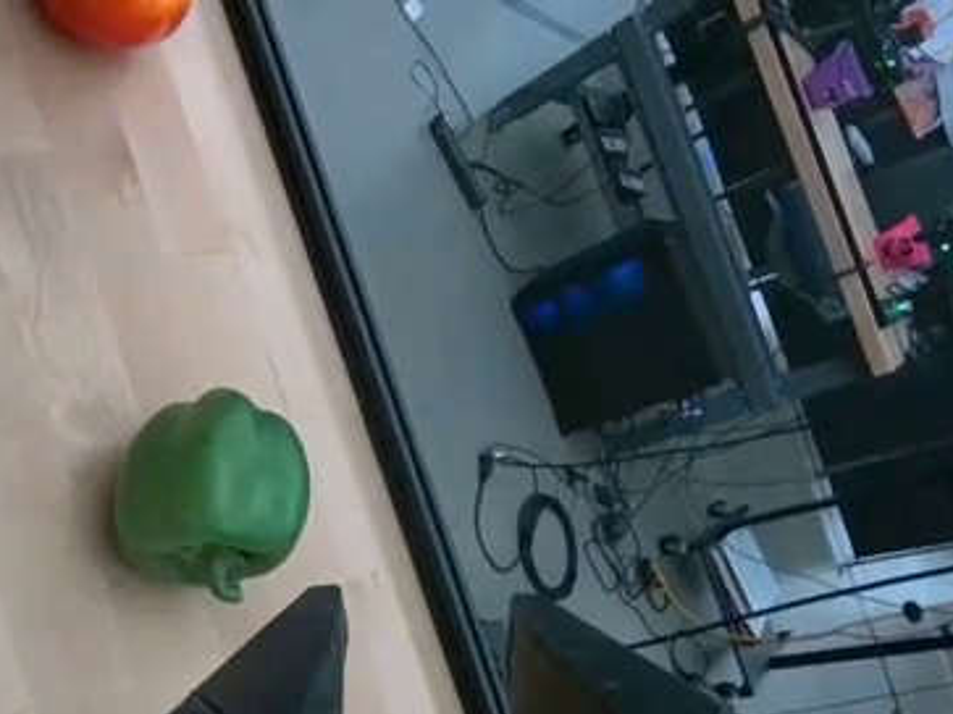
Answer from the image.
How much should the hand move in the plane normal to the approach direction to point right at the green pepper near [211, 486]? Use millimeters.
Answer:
left: 69 millimeters / down: 66 millimeters
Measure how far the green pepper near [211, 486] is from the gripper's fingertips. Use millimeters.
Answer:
237 millimeters
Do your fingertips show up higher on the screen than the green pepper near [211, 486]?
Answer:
no
